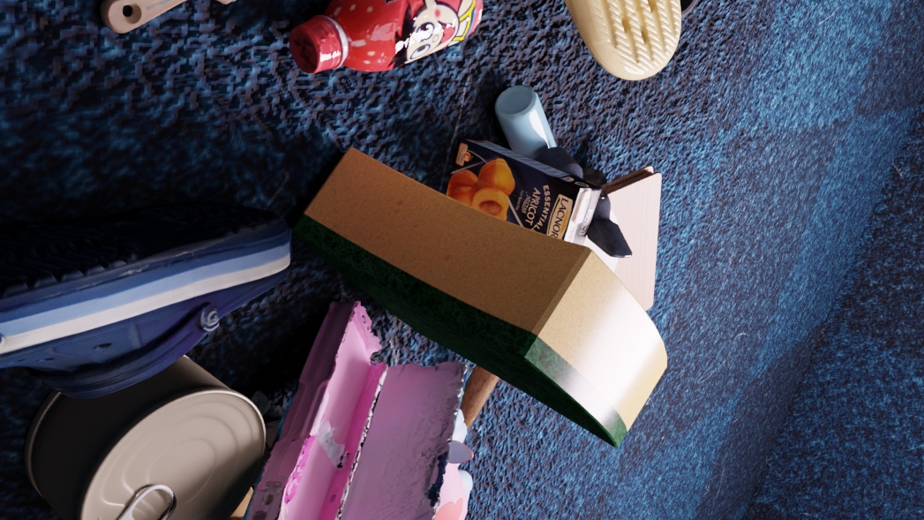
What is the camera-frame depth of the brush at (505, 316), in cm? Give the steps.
Edge pixels: (321, 186), (658, 382)
Actual size across the view ≈ 28.8 cm
Apparent size = √((658 - 321)² + (382 - 186)²) = 390 px
Focal length ≈ 810 px
Distance = focal length × actual size / apparent size = 810 × 28.8 / 390 = 59.8 cm
